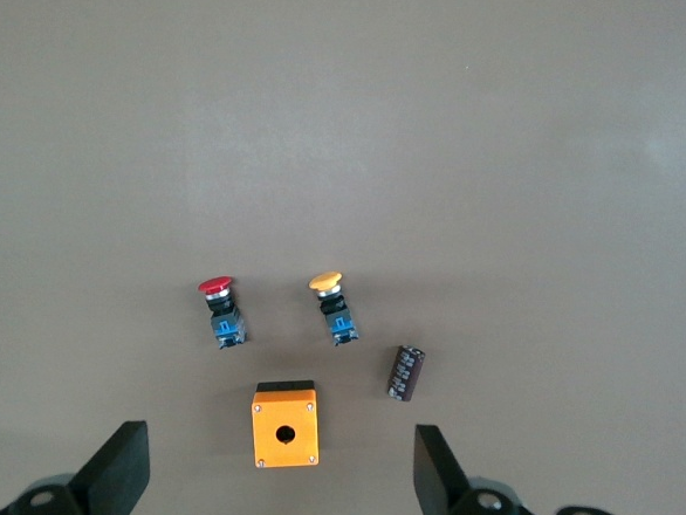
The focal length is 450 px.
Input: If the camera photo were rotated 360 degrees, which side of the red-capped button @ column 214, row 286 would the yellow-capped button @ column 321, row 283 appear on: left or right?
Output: Right
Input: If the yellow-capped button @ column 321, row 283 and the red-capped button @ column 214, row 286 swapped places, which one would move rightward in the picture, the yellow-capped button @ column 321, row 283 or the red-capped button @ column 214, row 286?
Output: The red-capped button
